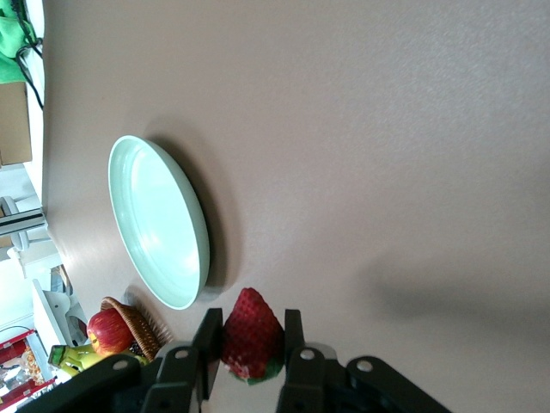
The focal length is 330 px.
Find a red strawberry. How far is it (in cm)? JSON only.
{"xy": [253, 350], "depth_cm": 14.0}
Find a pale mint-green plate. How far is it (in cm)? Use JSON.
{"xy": [159, 217], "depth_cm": 38.2}
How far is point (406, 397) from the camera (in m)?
0.095
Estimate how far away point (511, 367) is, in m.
0.159
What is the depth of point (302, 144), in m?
0.219
